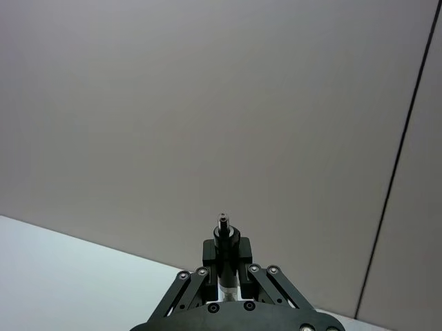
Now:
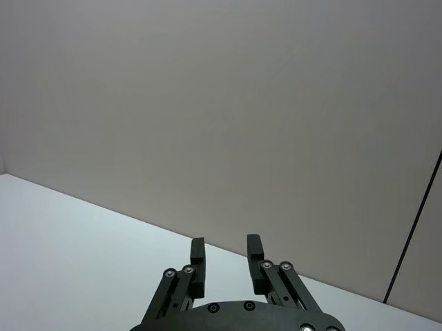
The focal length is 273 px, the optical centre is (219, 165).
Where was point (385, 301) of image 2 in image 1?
[355, 317]
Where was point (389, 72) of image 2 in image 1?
[341, 108]
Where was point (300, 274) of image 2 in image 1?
hidden
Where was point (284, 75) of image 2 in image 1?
[250, 111]
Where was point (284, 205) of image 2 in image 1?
[257, 230]
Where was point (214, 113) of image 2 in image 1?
[187, 145]
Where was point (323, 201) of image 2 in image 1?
[293, 225]
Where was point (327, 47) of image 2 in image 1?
[287, 86]
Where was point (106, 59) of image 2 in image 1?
[80, 95]
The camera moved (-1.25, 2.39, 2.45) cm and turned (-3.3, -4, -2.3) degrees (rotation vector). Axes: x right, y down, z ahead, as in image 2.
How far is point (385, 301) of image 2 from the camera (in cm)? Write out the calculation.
Same point in image 1: (355, 317)
Lens distortion: small
Without the rotation = (355, 317) rotated by (3.3, 4, 2.3) degrees = (369, 308)
Shift in x = 369 - 385 = -16 px
Pixels from centre = 369 - 219 = 150 px
Depth = (focal length * move right - pixels from centre * move ahead) / shift = (273 * (-1.25) - 150 * 2.45) / (-16) = (-341.25 - 367.5) / (-16) = -708.75 / (-16) = 44.3 cm
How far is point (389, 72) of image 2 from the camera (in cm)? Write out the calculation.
Same point in image 1: (341, 108)
Lens distortion: small
Without the rotation = (341, 108) rotated by (3.3, 4, 2.3) degrees = (369, 95)
Shift in y = 95 - 72 = 23 px
Pixels from centre = 95 - 165 = -70 px
Depth = (focal length * move down - pixels from centre * move ahead) / shift = (273 * 2.39 - (-70) * 2.45) / 23 = (652.47 - (-171.5)) / 23 = 823.97 / 23 = 35.8 cm
